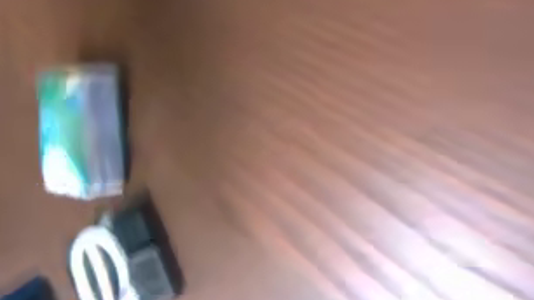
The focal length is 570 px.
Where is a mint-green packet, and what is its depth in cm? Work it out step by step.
Location: (82, 143)
Edges: (78, 67), (85, 197)
Apparent size = √((85 − 78)² + (197 − 67)²) = 130 px
Physical size ≈ 7.7 cm
Depth = focal length × physical size / apparent size = 570 × 7.7 / 130 = 33.8 cm
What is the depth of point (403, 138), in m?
0.239
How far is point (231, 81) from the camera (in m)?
0.294
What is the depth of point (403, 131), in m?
0.239
